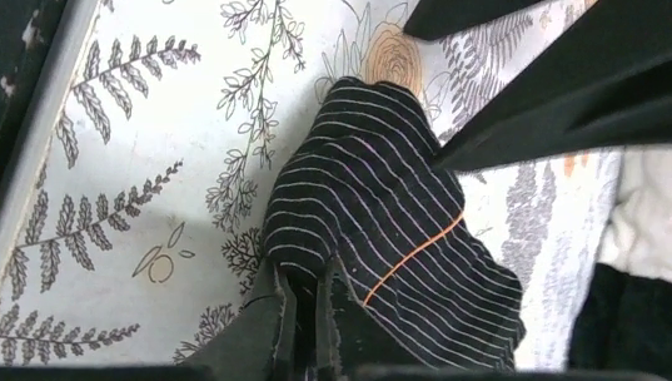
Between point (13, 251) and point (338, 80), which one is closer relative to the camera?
point (13, 251)

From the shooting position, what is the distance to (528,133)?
5.74 inches

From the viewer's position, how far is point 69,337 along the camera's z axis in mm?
121

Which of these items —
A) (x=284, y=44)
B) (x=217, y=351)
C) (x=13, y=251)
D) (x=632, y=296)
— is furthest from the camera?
(x=632, y=296)

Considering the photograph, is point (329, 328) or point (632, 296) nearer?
point (329, 328)

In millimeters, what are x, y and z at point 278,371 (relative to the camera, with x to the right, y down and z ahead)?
(-8, 25, 75)

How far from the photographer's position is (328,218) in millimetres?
155

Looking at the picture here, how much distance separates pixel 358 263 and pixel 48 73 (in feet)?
0.34

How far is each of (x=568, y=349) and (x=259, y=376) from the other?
0.47m

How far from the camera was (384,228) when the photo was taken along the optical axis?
0.18 m

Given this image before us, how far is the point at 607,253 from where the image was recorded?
1.647 ft

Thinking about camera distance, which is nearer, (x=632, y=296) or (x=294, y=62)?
(x=294, y=62)

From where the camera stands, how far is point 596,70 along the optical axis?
0.12 meters

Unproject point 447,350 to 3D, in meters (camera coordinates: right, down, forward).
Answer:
(0.042, 0.060, 0.204)

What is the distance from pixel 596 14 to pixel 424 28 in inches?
3.15

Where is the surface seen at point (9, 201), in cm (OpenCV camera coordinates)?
(-6.7, 0.2, 10.7)

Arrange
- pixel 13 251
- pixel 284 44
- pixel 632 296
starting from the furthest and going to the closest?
pixel 632 296 > pixel 284 44 > pixel 13 251

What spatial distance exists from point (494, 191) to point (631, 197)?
28.2 cm

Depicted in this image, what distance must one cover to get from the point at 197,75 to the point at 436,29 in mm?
92

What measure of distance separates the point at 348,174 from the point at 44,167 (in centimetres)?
8.5

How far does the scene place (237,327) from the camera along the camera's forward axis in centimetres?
9.4

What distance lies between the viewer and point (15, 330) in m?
0.11

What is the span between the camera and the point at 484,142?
149 mm
